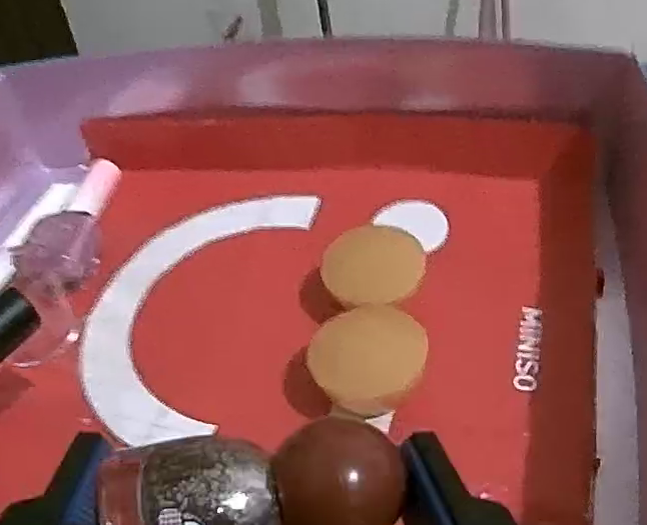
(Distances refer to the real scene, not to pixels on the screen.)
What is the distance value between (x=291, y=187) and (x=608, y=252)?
0.14m

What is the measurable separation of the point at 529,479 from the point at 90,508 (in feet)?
0.41

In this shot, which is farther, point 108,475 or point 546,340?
point 546,340

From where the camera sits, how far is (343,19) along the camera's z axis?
1364 mm

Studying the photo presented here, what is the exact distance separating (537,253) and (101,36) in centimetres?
153.1

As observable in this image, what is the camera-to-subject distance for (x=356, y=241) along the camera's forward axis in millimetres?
229

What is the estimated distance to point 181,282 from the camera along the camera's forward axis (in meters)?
0.25

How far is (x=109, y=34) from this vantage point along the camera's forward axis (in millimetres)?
1466

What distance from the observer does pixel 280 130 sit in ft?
0.91

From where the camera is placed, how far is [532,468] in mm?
167

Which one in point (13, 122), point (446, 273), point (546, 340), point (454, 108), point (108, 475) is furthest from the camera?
point (13, 122)

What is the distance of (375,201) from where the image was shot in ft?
0.88

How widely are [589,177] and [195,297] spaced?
0.17m

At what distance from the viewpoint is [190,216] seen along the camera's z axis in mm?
281

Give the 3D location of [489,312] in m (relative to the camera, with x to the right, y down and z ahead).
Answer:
(0.059, 0.017, 0.214)

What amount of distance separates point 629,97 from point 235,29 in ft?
4.38

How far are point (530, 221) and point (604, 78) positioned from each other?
0.07 m

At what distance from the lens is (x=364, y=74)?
25.6 centimetres

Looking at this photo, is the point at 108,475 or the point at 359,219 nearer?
the point at 108,475

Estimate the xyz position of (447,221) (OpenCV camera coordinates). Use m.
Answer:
(0.051, -0.017, 0.250)

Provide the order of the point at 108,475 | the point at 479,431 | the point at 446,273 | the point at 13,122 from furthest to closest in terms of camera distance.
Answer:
1. the point at 13,122
2. the point at 446,273
3. the point at 479,431
4. the point at 108,475

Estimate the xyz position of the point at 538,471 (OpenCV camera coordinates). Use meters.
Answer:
(0.065, 0.060, 0.166)

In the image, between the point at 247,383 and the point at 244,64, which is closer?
the point at 247,383
